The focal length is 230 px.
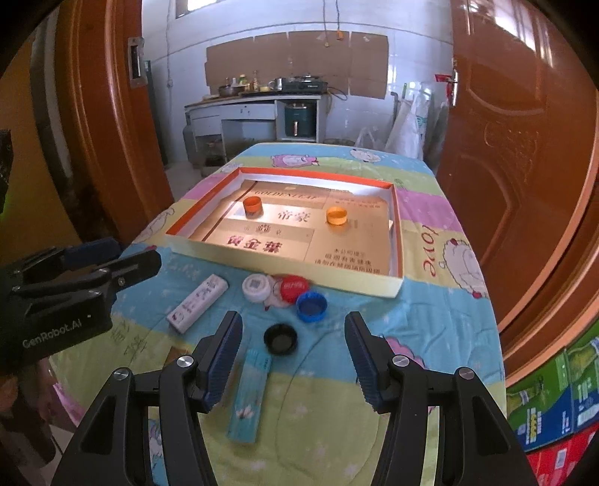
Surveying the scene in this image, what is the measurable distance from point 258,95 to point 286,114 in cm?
28.3

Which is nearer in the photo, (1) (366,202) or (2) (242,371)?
(2) (242,371)

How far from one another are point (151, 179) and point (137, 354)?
0.299 meters

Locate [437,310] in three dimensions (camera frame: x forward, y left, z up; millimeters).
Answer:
(215, -156, -60)

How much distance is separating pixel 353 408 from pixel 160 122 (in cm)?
323.5

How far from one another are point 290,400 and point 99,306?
0.154 m

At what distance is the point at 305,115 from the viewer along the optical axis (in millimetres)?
1569

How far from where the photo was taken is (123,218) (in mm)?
303

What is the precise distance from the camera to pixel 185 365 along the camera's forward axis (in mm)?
70

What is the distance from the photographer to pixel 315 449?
5.06 inches

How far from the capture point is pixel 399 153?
128.7 centimetres

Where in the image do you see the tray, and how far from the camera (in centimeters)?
(285, 270), 24.8 centimeters

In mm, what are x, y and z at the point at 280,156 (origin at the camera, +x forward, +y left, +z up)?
(567, 38, 263)

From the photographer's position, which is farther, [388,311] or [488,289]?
[488,289]

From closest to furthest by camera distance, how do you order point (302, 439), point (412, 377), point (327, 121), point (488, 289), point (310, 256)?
point (412, 377)
point (302, 439)
point (310, 256)
point (488, 289)
point (327, 121)

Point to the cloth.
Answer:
[442, 310]

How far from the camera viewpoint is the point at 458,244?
29.6 centimetres

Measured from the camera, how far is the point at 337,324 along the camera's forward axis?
0.696ft

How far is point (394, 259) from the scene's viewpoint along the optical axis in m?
0.264
